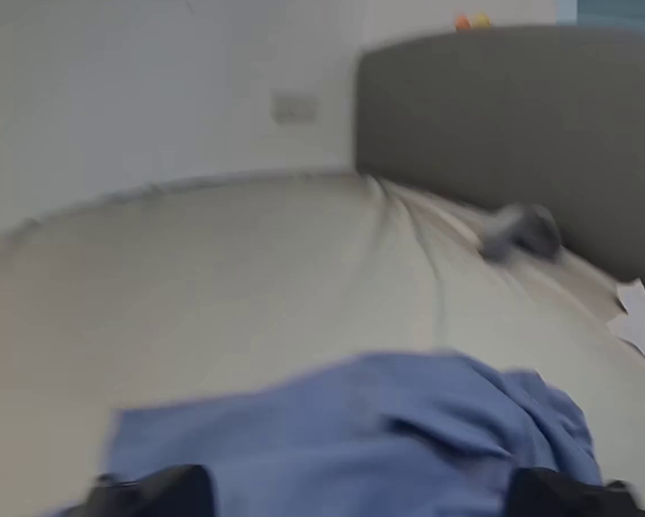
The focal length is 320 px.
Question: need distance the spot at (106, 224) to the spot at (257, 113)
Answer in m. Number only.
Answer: 0.667

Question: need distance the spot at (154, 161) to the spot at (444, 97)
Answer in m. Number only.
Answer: 0.953

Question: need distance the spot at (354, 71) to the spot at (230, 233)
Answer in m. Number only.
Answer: 0.970

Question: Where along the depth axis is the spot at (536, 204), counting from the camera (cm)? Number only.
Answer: 60.3

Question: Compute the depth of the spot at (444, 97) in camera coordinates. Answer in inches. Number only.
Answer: 31.6

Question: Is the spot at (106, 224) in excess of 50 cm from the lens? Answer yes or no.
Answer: yes

